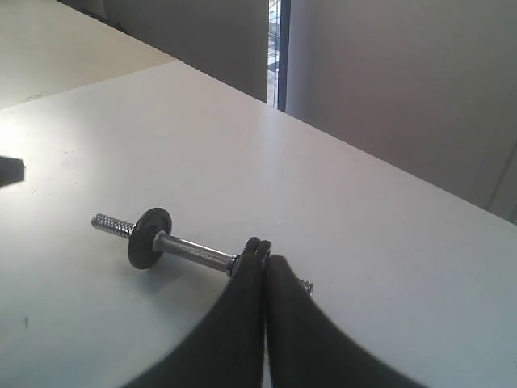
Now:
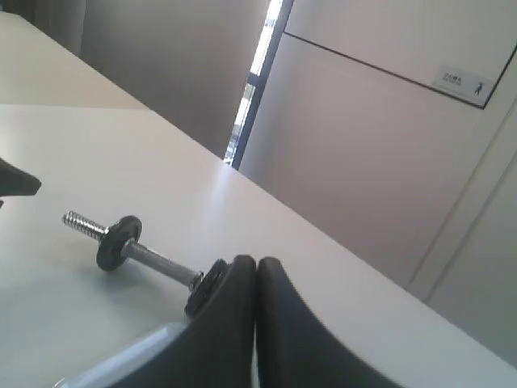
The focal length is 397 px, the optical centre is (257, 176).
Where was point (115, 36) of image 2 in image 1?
out of view
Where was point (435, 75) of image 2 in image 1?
out of view
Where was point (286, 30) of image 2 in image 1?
out of view
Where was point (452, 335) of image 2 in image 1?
out of view
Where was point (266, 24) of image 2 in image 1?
out of view
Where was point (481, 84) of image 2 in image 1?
out of view
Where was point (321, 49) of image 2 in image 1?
out of view
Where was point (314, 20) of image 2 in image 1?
out of view
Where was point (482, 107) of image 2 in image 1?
out of view
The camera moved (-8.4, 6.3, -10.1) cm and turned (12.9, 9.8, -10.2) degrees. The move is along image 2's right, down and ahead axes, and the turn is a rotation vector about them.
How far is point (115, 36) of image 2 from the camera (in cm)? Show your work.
In image 1: out of view, so can't triangulate
Estimated depth ≈ 248.8 cm
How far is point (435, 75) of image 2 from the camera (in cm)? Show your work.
In image 1: out of view, so can't triangulate
Estimated depth ≈ 140.1 cm
